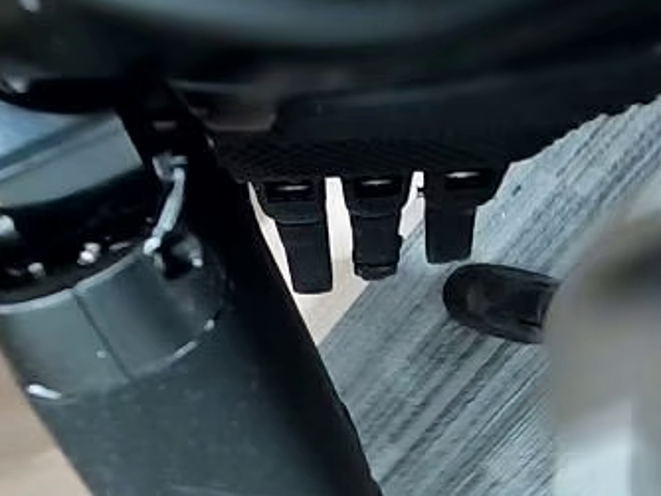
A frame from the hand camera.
Input: what is distance of the point at (537, 471) to the camera
Output: 22.7 inches
Input: what is distance of the point at (654, 279) to the camera
Output: 5.4 inches
Input: what is distance of the point at (204, 145) to the camera
Output: 2.6 inches
Input: what is distance of the point at (598, 202) to the camera
Output: 23.7 inches
Input: what is distance of the point at (505, 107) to the camera
Output: 2.6 inches
Input: what is distance of the point at (295, 457) to the camera
Output: 2.9 inches
